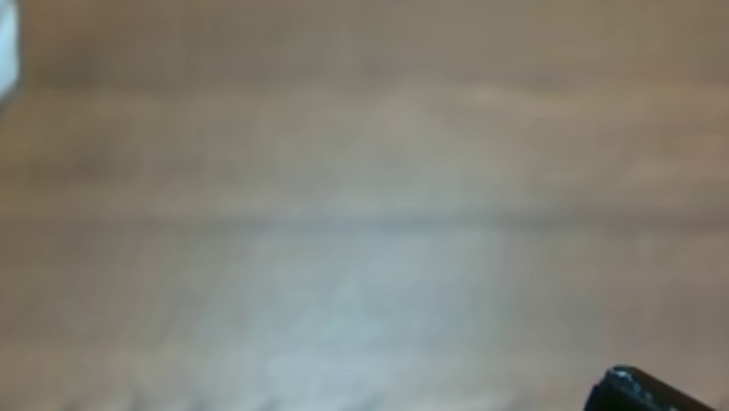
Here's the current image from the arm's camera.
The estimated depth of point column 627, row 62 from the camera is 48.2 cm.
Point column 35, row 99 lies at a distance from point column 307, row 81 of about 15.1 cm.
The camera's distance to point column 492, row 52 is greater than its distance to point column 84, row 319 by 9.2 cm.
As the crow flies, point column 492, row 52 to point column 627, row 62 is 7.7 cm.
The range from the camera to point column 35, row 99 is 40.8 cm.
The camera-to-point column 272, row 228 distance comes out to 41.0 cm.
